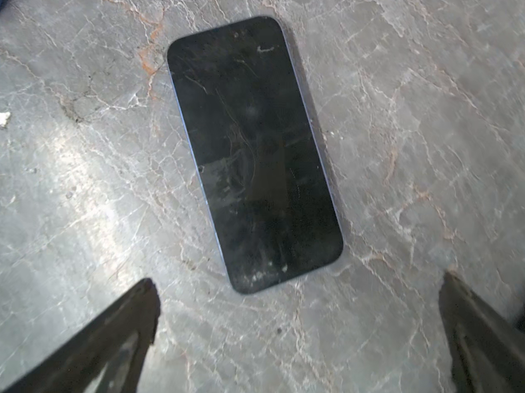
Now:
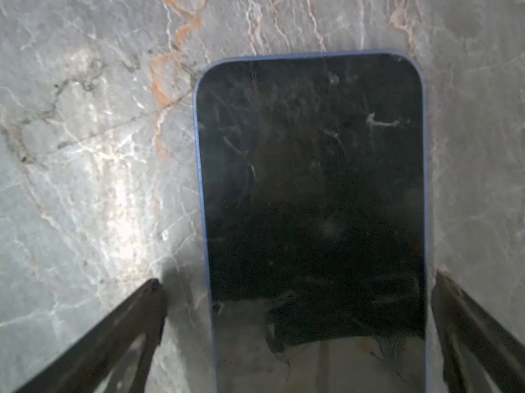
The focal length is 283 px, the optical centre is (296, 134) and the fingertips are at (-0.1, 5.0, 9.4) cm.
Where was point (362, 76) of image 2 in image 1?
[249, 29]
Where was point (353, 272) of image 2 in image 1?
[270, 130]
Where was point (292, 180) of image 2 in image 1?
[226, 89]
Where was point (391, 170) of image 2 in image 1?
[276, 72]
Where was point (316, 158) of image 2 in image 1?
[236, 75]
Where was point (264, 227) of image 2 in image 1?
[217, 118]
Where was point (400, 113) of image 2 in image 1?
[273, 43]
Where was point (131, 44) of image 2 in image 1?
[127, 46]
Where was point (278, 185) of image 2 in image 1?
[219, 94]
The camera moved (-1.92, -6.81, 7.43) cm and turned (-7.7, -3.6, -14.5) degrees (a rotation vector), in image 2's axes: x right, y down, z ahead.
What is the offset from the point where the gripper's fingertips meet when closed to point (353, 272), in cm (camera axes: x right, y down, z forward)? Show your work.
In image 1: (270, 130)
Lens distortion: small
Corrected for the turn = (270, 130) rotated by (7.7, 3.6, 14.5) degrees = (294, 88)
Shift in y = 88 - 272 = -184 px
Pixels from centre = 88 - 134 = -46 px
Depth = (focal length * move down - pixels from centre * move ahead) / shift = (283 * (-6.81) - (-46) * 7.43) / (-184) = (-1927.23 - (-341.78)) / (-184) = -1585.45 / (-184) = 8.6 cm
Right of the camera: about 1.7 cm
Down from the camera: about 4.0 cm
Offset = (right, down, depth) - fingertips = (1.7, 4.0, 8.6) - (-0.1, 5.0, 9.4) = (1.8, -1.0, -0.8) cm
Between the fingers? maybe
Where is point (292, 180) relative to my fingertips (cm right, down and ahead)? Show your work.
In image 1: (226, 89)
Lens distortion: small
Corrected for the turn = (226, 89) rotated by (7.7, 3.6, 14.5) degrees = (261, 36)
Shift in y = 36 - 180 = -144 px
Pixels from centre = 36 - 134 = -98 px
Depth = (focal length * move down - pixels from centre * move ahead) / shift = (283 * (-6.81) - (-98) * 7.43) / (-144) = (-1927.23 - (-728.14)) / (-144) = -1199.09 / (-144) = 8.3 cm
Right of the camera = (x - centre x) * depth / focal length = (292 - 296) * 8.3 / 283 = -0.1 cm
Down from the camera = (y - centre y) * depth / focal length = (180 - 134) * 8.3 / 283 = 1.3 cm
Offset = (right, down, depth) - fingertips = (-0.1, 1.3, 8.3) - (-0.1, 5.0, 9.4) = (0.0, -3.7, -1.1) cm
Between the fingers? no
